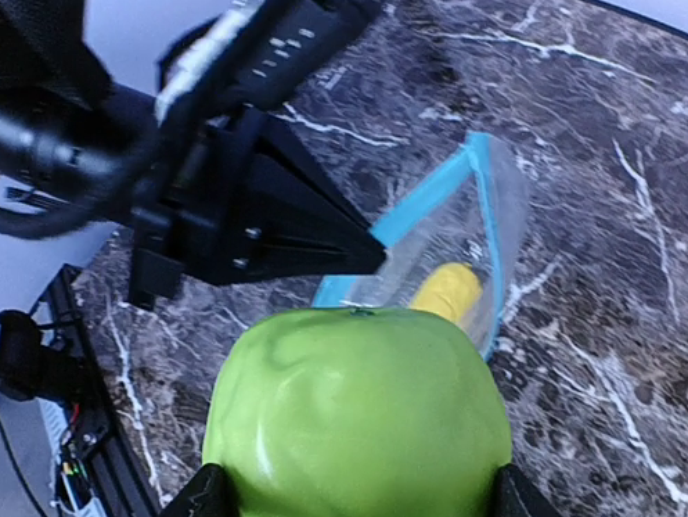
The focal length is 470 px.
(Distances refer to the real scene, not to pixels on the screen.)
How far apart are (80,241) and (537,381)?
630mm

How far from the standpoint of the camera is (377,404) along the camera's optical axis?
0.09 meters

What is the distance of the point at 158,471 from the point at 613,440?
1.321 feet

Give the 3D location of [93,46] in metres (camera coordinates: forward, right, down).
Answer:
(0.504, -0.320, -0.266)

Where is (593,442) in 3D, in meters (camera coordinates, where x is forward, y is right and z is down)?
(0.275, 0.168, 0.126)

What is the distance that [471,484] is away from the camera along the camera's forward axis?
8.9cm

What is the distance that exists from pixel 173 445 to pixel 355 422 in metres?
0.40

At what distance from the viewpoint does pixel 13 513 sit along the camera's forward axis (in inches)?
18.81

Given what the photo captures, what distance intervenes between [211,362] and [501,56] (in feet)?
1.43

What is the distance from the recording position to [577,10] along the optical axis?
0.44 m

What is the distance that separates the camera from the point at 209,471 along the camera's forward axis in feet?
0.29

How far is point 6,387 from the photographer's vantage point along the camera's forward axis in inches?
15.78

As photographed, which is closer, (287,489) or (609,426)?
(287,489)

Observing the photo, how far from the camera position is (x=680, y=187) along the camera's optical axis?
31.7 centimetres

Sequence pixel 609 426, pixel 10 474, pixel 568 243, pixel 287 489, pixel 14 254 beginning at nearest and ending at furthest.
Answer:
1. pixel 287 489
2. pixel 609 426
3. pixel 568 243
4. pixel 10 474
5. pixel 14 254

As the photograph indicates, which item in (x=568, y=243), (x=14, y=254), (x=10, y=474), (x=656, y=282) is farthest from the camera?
(x=14, y=254)

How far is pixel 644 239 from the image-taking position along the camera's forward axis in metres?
0.32

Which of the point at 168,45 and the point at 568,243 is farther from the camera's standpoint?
the point at 168,45

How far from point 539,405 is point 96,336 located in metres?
0.51

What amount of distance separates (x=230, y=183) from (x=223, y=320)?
32.0 centimetres

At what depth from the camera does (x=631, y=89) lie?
0.37 m

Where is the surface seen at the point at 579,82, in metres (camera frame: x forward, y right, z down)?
(0.400, 0.228, -0.171)

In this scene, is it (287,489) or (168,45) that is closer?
(287,489)
